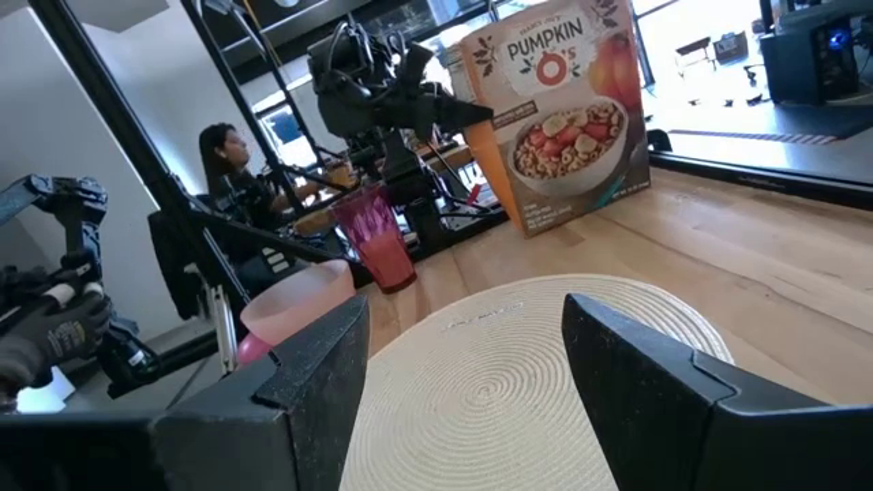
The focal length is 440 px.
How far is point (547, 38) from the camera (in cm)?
55.9
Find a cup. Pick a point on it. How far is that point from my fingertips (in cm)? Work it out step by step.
Where the fingertips would meet: pixel (484, 320), depth ≈ 10.9 cm
Cup: pixel (362, 210), depth ≈ 66.1 cm
Ahead = object depth − fingertip depth = 66.1 − 10.9 = 55.2 cm
Right of the fingertips ≈ -13.1 cm
Down from the fingertips ≈ -7.1 cm
Distance = √(ahead² + right² + down²) = √(55.2² + (-13.1)² + (-7.1)²) = 57.2 cm
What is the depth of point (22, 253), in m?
3.398
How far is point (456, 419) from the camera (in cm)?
36.7
